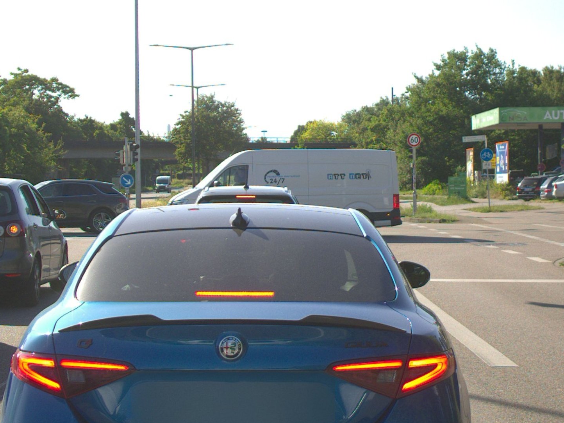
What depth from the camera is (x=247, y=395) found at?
4567 millimetres

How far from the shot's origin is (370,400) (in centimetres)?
462

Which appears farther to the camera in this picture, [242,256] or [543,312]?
[543,312]

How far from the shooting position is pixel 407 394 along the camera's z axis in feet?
15.2

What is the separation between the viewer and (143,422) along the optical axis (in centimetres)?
462

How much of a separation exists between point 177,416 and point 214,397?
19 centimetres

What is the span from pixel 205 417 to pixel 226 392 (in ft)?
0.37

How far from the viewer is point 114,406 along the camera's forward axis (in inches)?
182

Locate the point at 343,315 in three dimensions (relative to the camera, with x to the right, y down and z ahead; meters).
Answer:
(0.23, 0.38, 4.91)

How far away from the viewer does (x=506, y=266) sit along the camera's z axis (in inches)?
968

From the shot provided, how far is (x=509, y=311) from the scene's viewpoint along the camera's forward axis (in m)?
16.3

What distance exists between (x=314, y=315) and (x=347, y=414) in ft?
1.35

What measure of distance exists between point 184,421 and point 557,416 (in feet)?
16.0

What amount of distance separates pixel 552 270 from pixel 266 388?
63.6 ft

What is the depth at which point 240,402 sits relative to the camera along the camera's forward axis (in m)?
4.69

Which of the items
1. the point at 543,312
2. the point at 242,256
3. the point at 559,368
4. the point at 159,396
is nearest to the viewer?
the point at 159,396

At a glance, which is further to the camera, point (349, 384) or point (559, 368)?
point (559, 368)

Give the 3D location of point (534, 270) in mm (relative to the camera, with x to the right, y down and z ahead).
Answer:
(4428, 1033, 23447)

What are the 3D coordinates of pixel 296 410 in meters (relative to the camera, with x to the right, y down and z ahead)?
(0.05, 0.68, 4.59)

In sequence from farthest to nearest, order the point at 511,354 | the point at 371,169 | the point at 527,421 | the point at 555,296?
1. the point at 371,169
2. the point at 555,296
3. the point at 511,354
4. the point at 527,421

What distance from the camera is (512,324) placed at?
585 inches

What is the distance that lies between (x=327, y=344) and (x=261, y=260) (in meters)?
0.55
